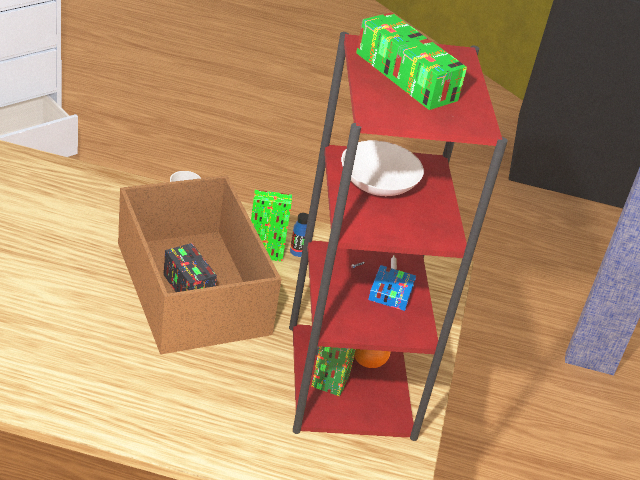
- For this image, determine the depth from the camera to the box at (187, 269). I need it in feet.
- 8.3 ft.
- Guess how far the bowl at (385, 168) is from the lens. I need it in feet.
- 7.1 ft.
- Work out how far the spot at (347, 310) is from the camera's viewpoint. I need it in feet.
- 7.3 ft.
